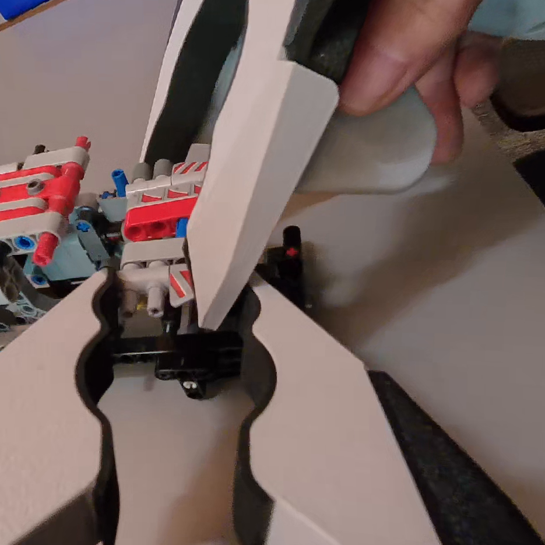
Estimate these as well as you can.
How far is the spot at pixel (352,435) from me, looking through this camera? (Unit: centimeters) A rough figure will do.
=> From the lens, the spot at pixel (352,435) is about 8 centimeters away.
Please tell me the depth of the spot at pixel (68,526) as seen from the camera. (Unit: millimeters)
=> The camera is separated from the spot at pixel (68,526) by 59 millimeters.
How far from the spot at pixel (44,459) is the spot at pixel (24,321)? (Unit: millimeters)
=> The actual distance between the spot at pixel (24,321) and the spot at pixel (44,459) is close to 114 millimeters.
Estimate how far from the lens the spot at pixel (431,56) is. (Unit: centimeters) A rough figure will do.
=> From the viewpoint of this photo, the spot at pixel (431,56) is 12 centimeters away.
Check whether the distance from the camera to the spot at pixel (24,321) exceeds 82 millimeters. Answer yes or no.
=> yes
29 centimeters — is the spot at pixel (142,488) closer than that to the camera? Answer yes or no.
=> yes
